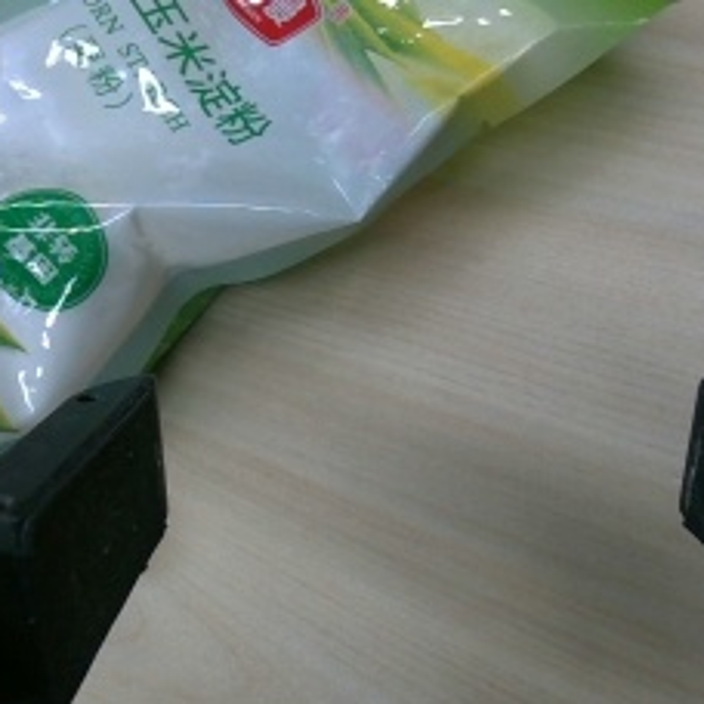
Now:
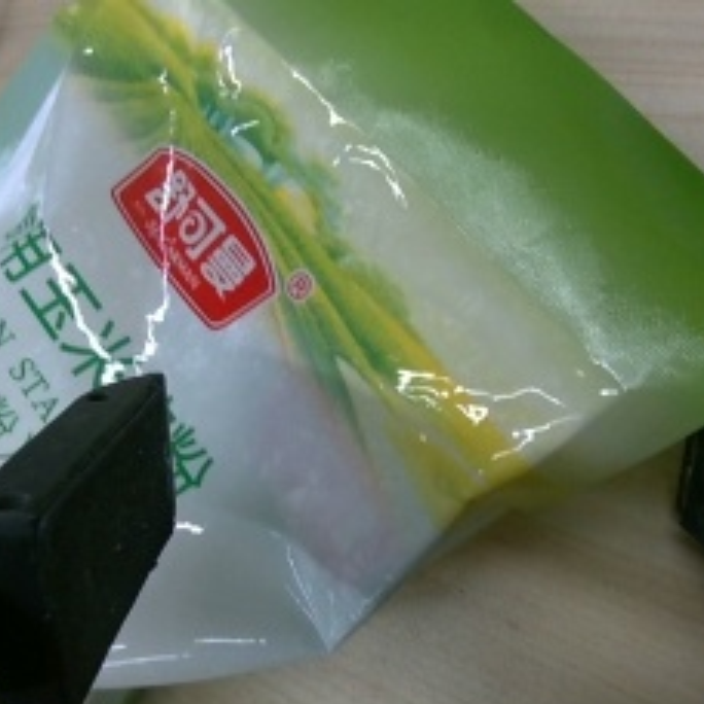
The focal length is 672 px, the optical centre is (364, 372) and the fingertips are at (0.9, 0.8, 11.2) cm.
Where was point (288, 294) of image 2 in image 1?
[331, 18]
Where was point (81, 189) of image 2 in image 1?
out of view
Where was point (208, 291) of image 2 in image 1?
[268, 23]
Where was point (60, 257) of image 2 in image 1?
out of view
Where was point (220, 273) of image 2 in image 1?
[279, 11]
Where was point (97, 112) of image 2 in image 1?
out of view
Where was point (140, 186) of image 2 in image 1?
out of view
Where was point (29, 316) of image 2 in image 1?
[135, 16]
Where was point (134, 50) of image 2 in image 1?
out of view
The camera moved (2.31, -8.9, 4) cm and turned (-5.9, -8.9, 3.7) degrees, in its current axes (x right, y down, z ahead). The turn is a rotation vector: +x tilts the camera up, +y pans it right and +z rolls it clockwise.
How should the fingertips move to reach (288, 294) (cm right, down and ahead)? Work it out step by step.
Same point in image 1: (331, 18)
Lens distortion: small
With the camera's turn undone = (331, 18) rotated by (5.9, 8.9, -3.7) degrees = (410, -77)
Shift in y = -77 − 294 = -371 px
Pixels from centre = -77 − 372 = -449 px
Depth = (focal length × move down − pixels from centre × move ahead) ÷ shift = (672 × (-8.9) − (-449) × 4) ÷ (-371) = (-5980.8 − (-1796)) ÷ (-371) = -4184.8 ÷ (-371) = 11.3 cm
Right of the camera = (x − centre x) × depth ÷ focal length = (288 − 364) × 11.3 ÷ 672 = -1.3 cm
Down from the camera = (y − centre y) × depth ÷ focal length = (294 − 372) × 11.3 ÷ 672 = -1.3 cm
From the fingertips = (right, down, depth) − fingertips = (-1.3, -1.3, 11.3) − (0.9, 0.8, 11.2) = (-2.2, -2.1, 0.1) cm
If I closed now, would that point be between the fingertips? no
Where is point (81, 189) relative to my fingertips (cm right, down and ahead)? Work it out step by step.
Same point in image 1: out of view, so can't triangulate
Depth by eye ≈ 12.4 cm
Right of the camera = (x − centre x) × depth ÷ focal length = (81 − 364) × 12.4 ÷ 672 = -5.2 cm
Down from the camera = (y − centre y) × depth ÷ focal length = (189 − 372) × 12.4 ÷ 672 = -3.4 cm
From the fingertips = (right, down, depth) − fingertips = (-5.2, -3.4, 12.4) − (0.9, 0.8, 11.2) = (-6.1, -4.2, 1.2) cm
If I closed now, would that point be between the fingertips? no
